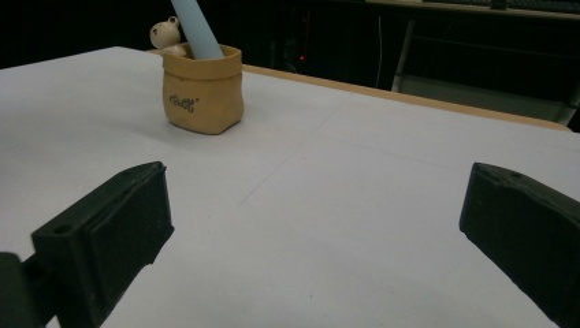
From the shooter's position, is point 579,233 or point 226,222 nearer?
point 579,233

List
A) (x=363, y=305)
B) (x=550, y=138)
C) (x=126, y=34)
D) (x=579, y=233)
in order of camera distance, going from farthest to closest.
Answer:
1. (x=126, y=34)
2. (x=550, y=138)
3. (x=363, y=305)
4. (x=579, y=233)

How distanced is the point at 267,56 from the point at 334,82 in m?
1.30

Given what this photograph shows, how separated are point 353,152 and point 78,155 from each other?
0.25 metres

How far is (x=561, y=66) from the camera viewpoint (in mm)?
1275

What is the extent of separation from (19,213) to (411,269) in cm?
25.9

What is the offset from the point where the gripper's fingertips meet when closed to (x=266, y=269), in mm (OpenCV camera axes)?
(-22, 55, 59)

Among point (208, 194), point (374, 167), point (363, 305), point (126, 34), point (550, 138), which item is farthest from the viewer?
point (126, 34)

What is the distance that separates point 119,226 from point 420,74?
174.4cm

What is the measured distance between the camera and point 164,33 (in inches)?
10.64

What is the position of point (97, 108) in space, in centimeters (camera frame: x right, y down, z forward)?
(-23.0, -6.6, 35.5)

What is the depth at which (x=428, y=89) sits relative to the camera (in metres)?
1.58

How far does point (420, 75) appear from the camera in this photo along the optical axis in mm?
1576

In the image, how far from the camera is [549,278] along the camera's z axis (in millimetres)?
64

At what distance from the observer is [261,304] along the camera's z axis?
0.504ft

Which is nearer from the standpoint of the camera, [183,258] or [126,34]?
[183,258]

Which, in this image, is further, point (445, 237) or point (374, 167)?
point (374, 167)

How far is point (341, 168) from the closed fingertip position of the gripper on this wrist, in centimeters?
15.3

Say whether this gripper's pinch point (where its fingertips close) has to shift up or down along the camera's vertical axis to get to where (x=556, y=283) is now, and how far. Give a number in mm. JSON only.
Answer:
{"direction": "down", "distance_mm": 19}

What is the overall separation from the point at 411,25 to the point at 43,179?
1.60 meters

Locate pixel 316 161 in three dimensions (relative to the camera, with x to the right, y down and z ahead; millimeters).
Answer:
(25, -1, 270)

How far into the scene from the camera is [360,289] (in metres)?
0.16

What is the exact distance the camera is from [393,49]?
1.56 m

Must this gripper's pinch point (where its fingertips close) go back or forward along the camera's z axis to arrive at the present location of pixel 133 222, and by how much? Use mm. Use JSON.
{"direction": "back", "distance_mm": 44}

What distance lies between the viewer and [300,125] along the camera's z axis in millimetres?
333

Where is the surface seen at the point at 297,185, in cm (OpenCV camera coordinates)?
(0.7, 1.7, 24.0)

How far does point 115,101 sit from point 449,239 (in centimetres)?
39.2
